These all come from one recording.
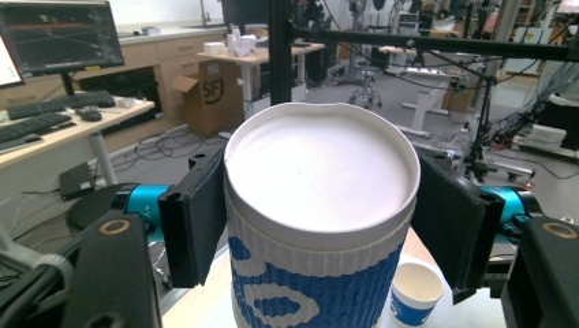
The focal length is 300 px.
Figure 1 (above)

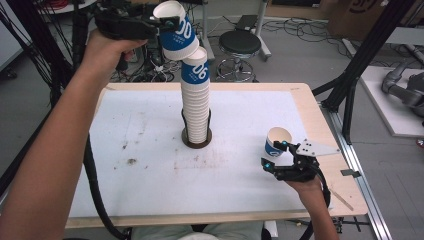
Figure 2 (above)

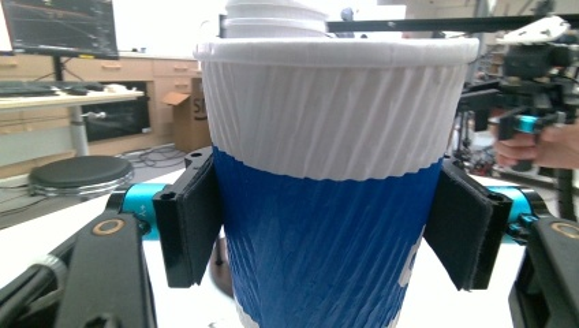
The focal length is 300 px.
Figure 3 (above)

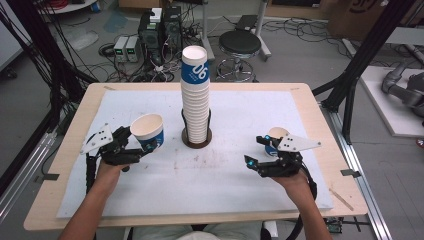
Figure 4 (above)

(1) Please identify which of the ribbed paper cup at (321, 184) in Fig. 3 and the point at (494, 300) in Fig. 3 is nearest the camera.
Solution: The ribbed paper cup at (321, 184) in Fig. 3
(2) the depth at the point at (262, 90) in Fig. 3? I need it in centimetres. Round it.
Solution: Roughly 6 cm
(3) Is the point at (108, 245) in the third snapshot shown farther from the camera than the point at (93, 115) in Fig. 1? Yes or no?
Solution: No
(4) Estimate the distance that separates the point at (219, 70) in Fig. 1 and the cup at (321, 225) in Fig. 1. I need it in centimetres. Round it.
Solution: Roughly 261 cm
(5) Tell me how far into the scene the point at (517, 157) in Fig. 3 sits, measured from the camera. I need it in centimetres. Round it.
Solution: Roughly 35 cm
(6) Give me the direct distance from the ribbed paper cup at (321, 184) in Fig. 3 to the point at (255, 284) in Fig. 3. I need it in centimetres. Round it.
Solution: Roughly 4 cm
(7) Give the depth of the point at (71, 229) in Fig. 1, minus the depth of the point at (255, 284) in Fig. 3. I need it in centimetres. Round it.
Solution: 95 cm
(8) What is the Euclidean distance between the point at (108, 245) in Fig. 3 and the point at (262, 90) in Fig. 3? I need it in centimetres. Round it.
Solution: Roughly 4 cm
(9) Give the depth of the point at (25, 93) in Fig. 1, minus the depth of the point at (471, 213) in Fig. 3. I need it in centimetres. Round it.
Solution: 163 cm
